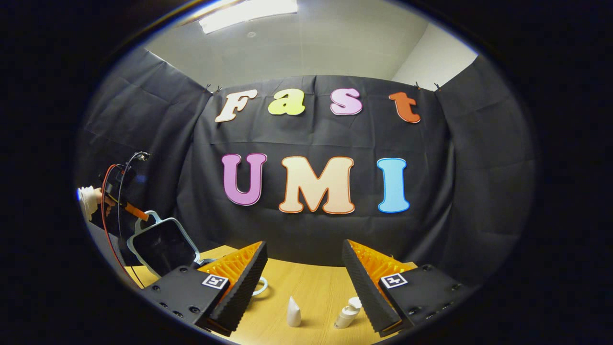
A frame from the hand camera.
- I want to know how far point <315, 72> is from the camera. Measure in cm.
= 257.5
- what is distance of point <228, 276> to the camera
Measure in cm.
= 7.6
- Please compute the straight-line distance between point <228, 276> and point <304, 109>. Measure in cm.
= 104.1
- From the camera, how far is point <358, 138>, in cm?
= 81.1
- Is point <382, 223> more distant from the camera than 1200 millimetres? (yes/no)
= no
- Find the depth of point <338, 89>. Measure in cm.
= 96.4
